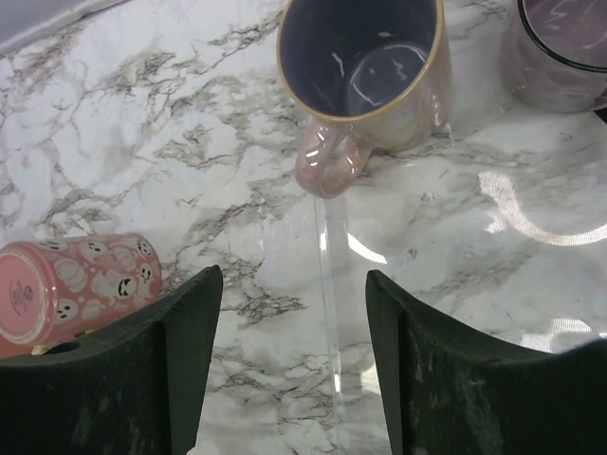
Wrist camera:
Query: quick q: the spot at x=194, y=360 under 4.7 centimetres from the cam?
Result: Nope
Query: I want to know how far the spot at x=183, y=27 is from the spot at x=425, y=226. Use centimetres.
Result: Straight line: 30.1 centimetres.
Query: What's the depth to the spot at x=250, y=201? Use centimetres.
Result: 34.3 centimetres or so.
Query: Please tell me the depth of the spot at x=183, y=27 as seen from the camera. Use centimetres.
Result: The camera is 36.4 centimetres from the spot at x=183, y=27.
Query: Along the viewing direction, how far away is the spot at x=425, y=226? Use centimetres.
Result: It's about 28.7 centimetres away.
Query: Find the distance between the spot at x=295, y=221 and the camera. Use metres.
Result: It's 0.327 metres away.
